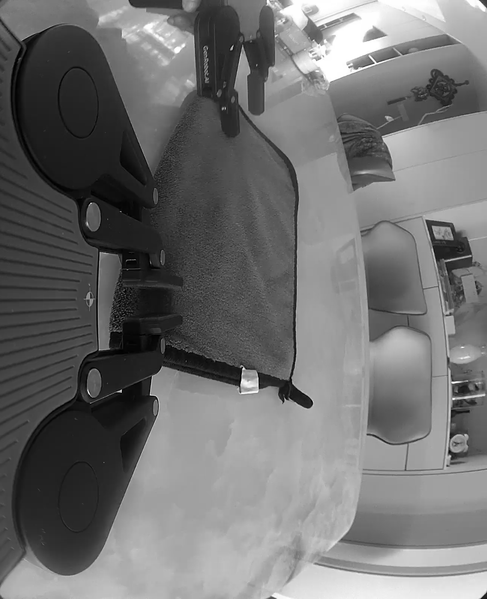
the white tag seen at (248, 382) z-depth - 20.8 centimeters
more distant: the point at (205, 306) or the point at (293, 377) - the point at (293, 377)
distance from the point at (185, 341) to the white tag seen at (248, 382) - 6.5 centimeters
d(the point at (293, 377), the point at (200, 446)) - 14.0 centimeters
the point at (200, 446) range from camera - 17.8 centimeters
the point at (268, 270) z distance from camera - 25.4 centimeters
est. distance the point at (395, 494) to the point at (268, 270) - 126.4 centimeters
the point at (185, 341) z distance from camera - 17.2 centimeters
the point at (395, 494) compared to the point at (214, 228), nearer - the point at (214, 228)
